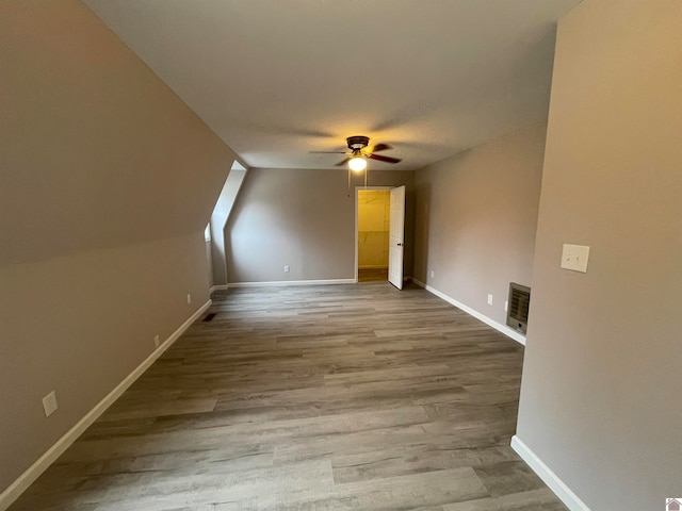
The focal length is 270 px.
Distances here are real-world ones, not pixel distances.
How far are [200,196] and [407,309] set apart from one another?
3.24m

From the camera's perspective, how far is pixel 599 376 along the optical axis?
1.16 m

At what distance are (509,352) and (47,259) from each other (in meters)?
3.76

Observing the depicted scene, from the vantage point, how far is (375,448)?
1.62 m

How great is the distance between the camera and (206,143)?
2.79 m

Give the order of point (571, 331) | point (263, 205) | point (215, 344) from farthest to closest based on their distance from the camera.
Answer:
point (263, 205), point (215, 344), point (571, 331)

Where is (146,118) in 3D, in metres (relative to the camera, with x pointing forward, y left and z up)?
(1.82, 1.32, 0.93)

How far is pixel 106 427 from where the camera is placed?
1773 millimetres

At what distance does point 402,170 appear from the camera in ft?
18.1

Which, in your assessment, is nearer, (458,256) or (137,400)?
(137,400)

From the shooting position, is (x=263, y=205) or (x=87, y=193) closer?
(x=87, y=193)

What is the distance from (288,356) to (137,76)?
246cm

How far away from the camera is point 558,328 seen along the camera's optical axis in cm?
134

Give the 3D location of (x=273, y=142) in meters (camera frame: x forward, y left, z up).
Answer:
(3.28, 0.83, 1.39)

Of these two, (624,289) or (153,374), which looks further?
(153,374)

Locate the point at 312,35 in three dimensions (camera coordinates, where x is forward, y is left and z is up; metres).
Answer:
(1.39, 0.15, 1.14)

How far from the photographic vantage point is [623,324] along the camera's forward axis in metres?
1.07

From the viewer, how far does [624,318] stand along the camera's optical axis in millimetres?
1061

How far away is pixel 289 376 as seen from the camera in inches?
93.2

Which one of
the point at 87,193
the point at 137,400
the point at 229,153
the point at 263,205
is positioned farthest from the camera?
the point at 263,205

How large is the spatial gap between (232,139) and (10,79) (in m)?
2.28

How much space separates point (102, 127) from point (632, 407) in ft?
9.30

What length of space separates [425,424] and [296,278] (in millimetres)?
4033
